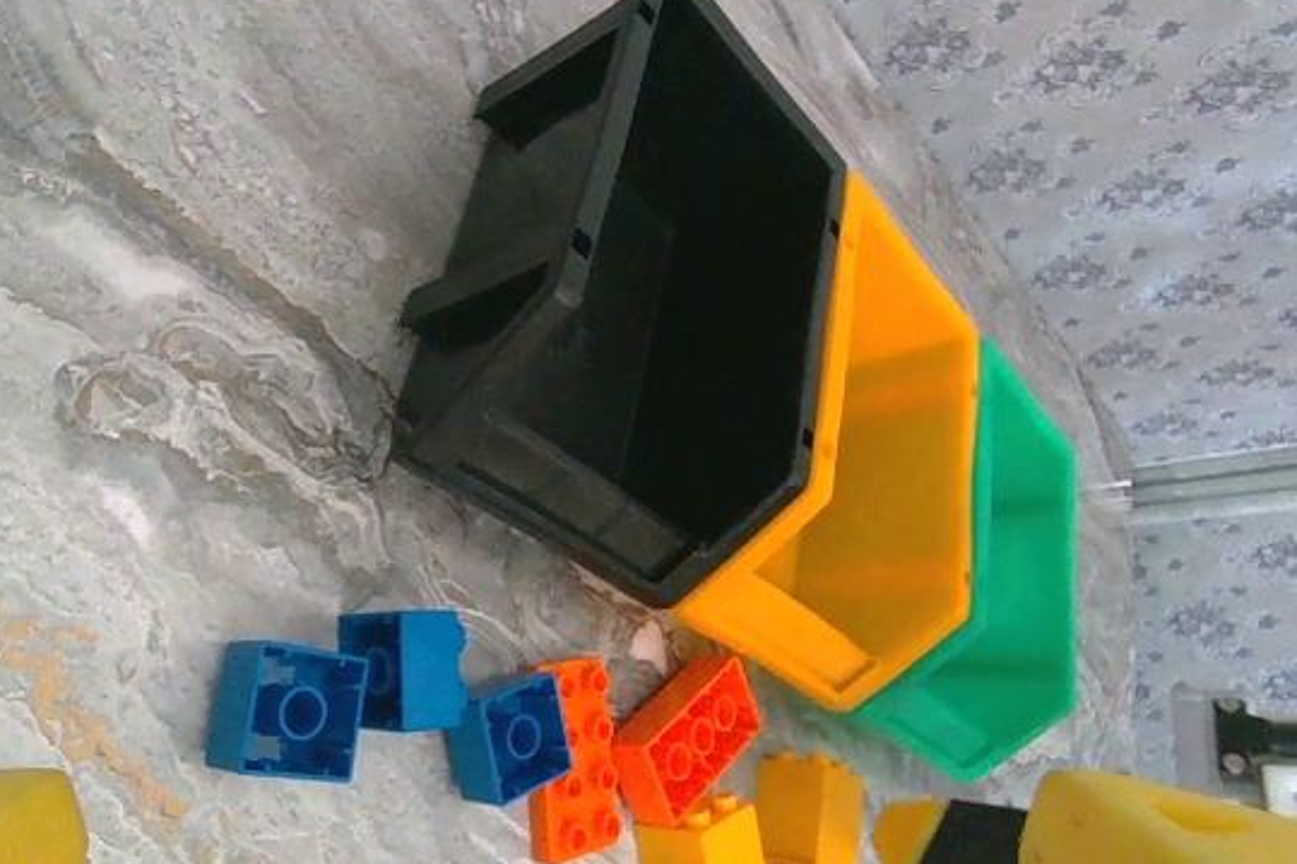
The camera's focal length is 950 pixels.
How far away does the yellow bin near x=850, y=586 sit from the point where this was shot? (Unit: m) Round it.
0.41
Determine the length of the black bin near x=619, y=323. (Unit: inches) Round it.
7
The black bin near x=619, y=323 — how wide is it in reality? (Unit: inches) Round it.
5
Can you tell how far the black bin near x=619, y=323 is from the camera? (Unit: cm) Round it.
37
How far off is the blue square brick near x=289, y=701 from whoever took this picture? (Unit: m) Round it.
0.24
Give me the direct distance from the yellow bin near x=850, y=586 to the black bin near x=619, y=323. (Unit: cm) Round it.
15
